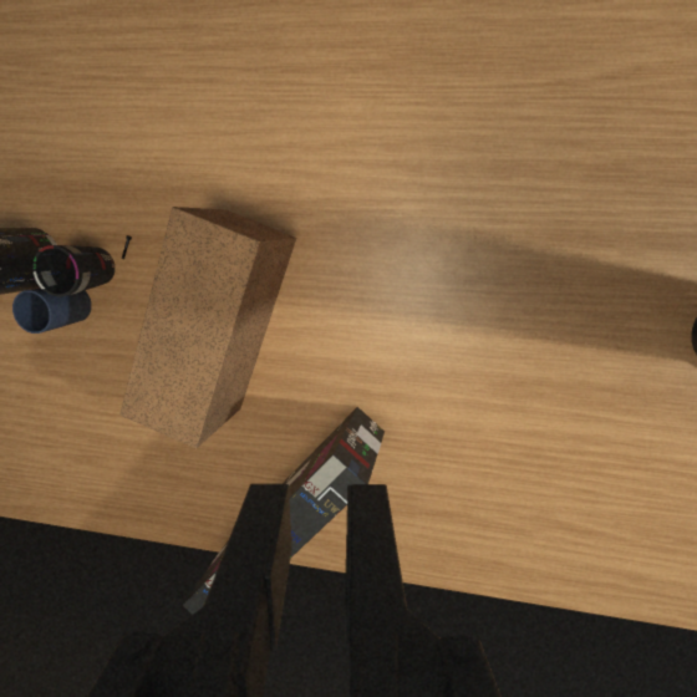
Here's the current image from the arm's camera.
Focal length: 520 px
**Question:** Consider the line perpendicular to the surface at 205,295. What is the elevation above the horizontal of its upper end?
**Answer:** 90°

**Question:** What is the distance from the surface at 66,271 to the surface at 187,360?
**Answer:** 23cm

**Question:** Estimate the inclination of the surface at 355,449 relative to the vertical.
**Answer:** 0°

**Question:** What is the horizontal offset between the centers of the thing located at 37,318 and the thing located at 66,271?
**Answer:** 6cm

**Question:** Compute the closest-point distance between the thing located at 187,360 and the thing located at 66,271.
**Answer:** 11cm

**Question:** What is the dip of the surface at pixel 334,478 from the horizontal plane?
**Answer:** 0°

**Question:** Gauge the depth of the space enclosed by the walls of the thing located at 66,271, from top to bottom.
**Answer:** 7cm

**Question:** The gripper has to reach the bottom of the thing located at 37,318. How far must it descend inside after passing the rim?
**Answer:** 7cm

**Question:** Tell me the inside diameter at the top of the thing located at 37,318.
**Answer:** 5cm

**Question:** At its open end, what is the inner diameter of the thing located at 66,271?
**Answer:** 5cm

